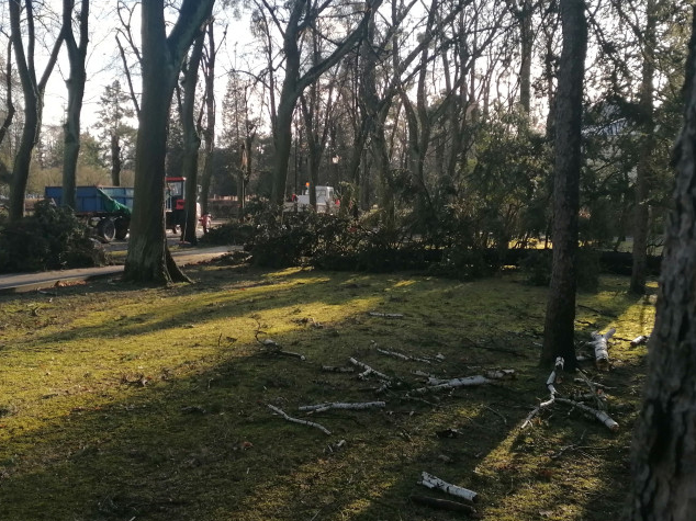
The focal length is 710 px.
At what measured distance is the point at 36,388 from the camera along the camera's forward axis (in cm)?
583

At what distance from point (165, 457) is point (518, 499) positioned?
2.10 m

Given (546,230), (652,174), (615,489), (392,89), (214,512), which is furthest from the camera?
(392,89)

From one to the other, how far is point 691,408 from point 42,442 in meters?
3.97

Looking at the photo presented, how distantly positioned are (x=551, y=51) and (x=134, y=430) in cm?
589

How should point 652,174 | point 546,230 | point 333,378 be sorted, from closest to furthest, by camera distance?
point 333,378, point 652,174, point 546,230

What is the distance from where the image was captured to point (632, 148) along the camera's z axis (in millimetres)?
11022

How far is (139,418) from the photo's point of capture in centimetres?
511

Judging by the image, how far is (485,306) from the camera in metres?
12.0

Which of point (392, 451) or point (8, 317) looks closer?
point (392, 451)

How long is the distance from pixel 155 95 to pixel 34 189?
4159 centimetres

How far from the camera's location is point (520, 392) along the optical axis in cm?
657

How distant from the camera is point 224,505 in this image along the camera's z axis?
379cm

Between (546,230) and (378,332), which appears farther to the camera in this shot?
(546,230)

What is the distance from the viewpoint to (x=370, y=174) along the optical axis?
50.0m

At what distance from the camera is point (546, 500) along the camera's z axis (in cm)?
426

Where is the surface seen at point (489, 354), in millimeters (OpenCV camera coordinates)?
(1526, 1025, 8087)

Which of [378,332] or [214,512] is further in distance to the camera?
[378,332]

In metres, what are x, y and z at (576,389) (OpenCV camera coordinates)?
(2.05, 1.16, 6.77)

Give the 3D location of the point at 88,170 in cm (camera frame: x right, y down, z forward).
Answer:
(-2516, -870, 6619)

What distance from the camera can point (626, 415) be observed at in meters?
6.13

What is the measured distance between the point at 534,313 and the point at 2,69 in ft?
94.0

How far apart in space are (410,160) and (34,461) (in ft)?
88.0
